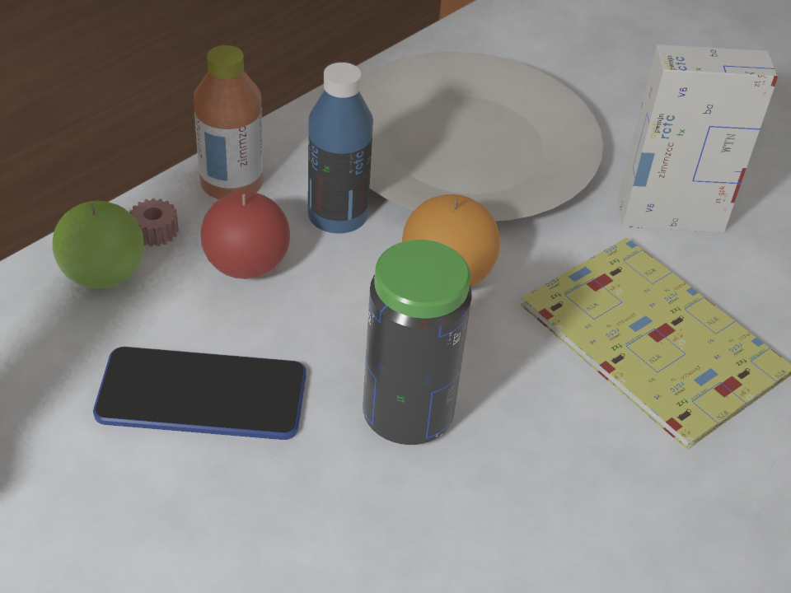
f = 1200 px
> What's the length of the vector from the plate at pixel (478, 133) to the book at pixel (657, 341)? [cm] Return JSON.
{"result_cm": 29.9}
> depth check: the book at pixel (657, 341) vs the plate at pixel (478, 133), which is farther
Return JSON.
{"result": "plate"}
> Looking at this photo, what's the depth of the bottle at pixel (228, 126)? [cm] Return JSON.
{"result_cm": 102.2}
> For a 20 cm opening, is the box at pixel (695, 137) narrow enough? Return JSON.
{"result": true}
> How far away does the box at pixel (695, 137) sit from the point where this was shot? [cm] Return JSON.
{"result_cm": 101.3}
